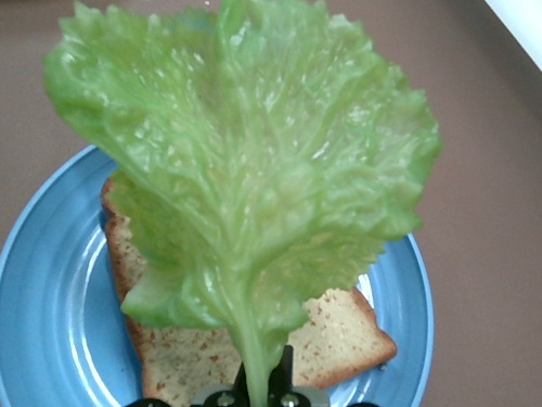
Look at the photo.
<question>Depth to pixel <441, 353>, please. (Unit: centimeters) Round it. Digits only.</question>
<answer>23</answer>
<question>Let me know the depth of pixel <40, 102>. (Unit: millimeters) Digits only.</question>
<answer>250</answer>
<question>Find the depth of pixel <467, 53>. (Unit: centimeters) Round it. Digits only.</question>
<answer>38</answer>
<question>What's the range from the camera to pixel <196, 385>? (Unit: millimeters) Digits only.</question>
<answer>173</answer>
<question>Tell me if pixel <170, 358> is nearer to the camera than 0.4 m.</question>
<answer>Yep</answer>
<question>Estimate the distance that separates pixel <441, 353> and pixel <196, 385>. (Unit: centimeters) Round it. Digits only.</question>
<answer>14</answer>
